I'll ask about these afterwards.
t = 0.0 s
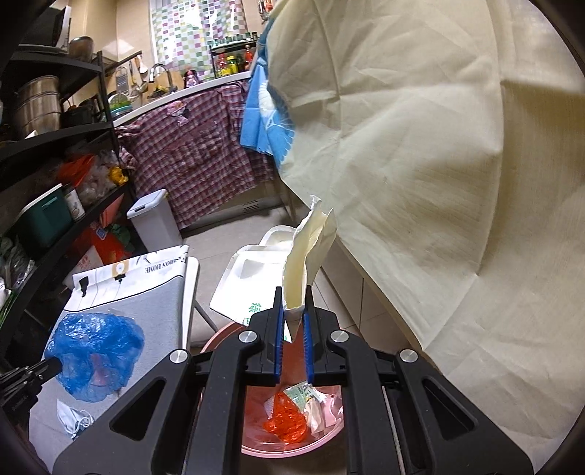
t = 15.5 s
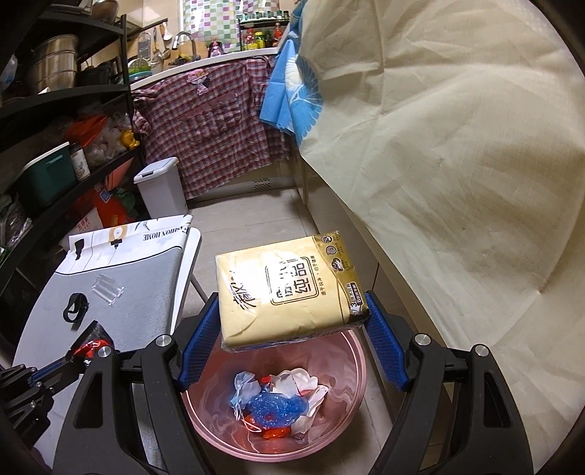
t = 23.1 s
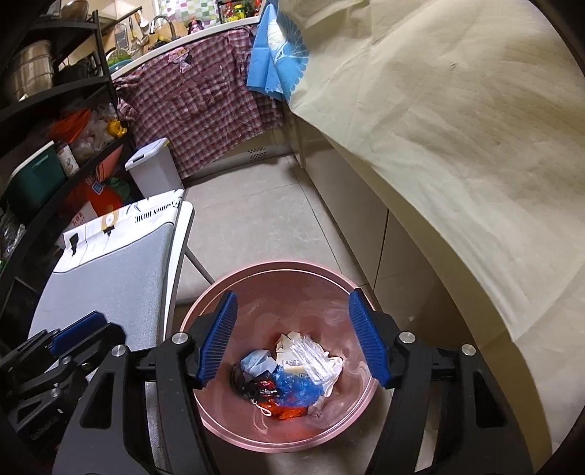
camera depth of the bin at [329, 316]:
34.8 cm
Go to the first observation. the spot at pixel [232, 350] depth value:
6.8 cm
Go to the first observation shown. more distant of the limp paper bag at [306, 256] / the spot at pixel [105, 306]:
the spot at pixel [105, 306]
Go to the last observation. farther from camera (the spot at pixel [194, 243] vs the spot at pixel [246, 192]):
the spot at pixel [246, 192]
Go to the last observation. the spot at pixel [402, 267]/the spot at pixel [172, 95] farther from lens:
the spot at pixel [172, 95]
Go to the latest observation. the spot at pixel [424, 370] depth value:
5.5 cm
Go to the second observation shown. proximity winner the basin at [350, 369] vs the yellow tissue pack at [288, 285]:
the yellow tissue pack
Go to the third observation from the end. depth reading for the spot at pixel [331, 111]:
23.4 cm
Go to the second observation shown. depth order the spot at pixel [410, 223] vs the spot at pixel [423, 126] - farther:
the spot at pixel [410, 223]
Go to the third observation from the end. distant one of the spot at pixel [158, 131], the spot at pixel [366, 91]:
the spot at pixel [158, 131]
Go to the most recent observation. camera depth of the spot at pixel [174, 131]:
95.3 cm
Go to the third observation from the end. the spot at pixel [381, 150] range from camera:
14.8 cm
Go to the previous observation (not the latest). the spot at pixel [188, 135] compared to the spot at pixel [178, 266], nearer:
the spot at pixel [178, 266]
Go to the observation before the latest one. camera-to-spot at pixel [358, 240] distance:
42.3 cm
